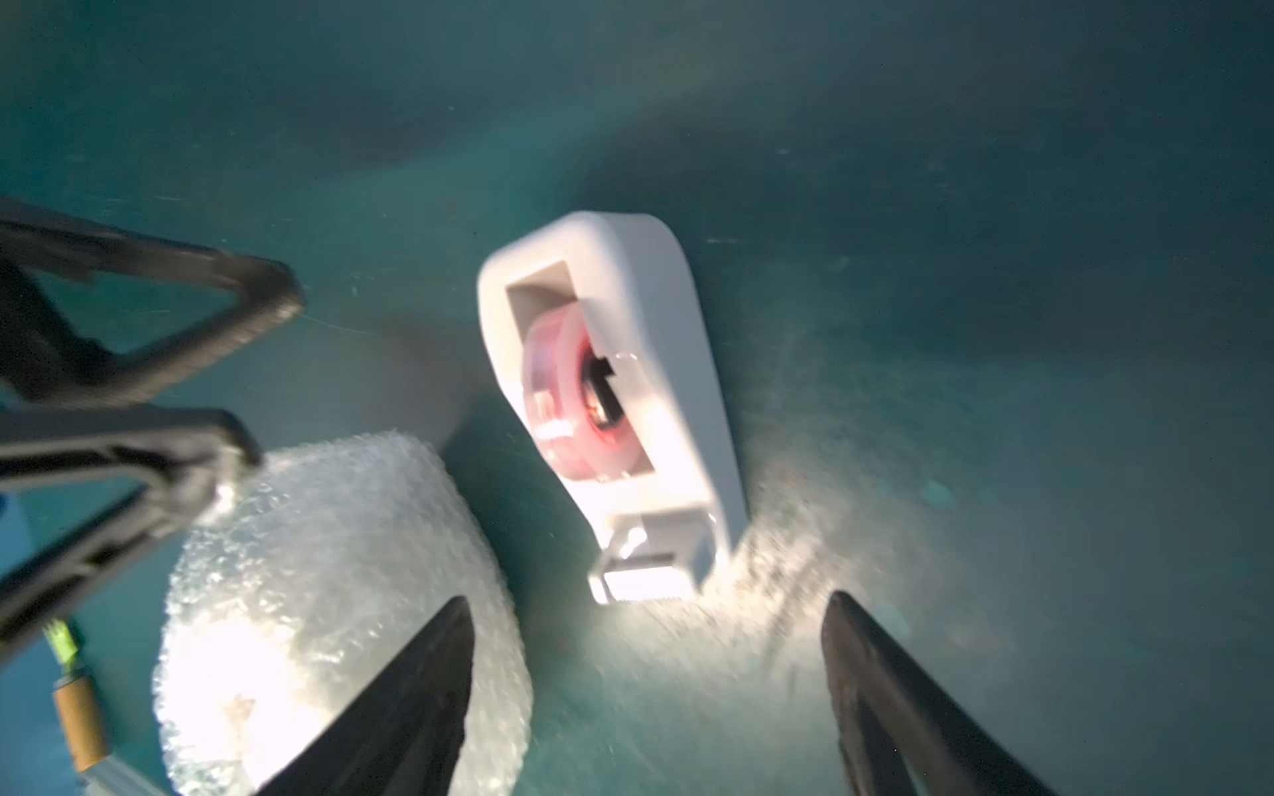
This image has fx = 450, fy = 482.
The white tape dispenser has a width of 0.067 metres.
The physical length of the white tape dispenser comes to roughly 0.112 metres.
